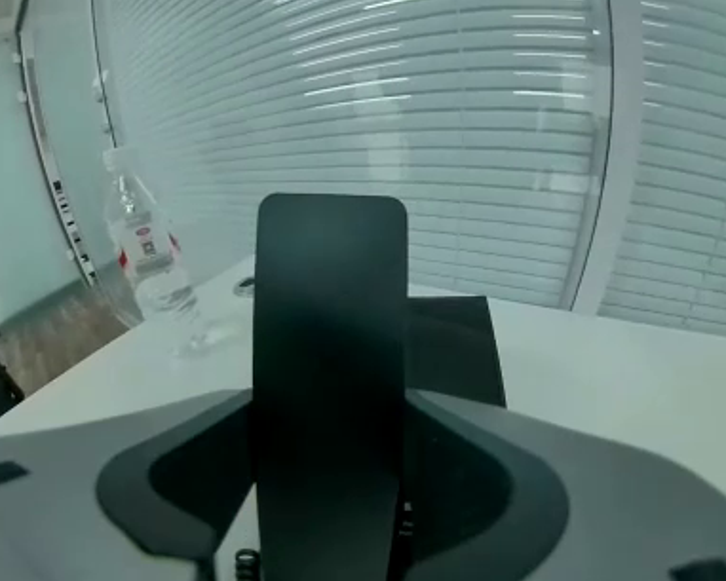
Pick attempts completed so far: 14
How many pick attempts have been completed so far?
So far, 14 pick attempts have been completed.

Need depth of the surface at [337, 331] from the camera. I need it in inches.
Roughly 3.7 inches from the viewpoint.

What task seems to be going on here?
Gripping a flat, dark rectangular object.

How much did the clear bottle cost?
Can't tell from the photo.

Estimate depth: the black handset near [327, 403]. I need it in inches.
3.8 inches.

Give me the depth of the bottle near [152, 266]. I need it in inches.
Around 9.1 inches.

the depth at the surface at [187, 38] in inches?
Estimated at 13.7 inches.

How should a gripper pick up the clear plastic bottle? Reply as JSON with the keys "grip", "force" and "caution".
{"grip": "close around the sides of the body", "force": "gentle", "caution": "thin plastic can crumple, so keep it upright and avoid squeezing hard"}

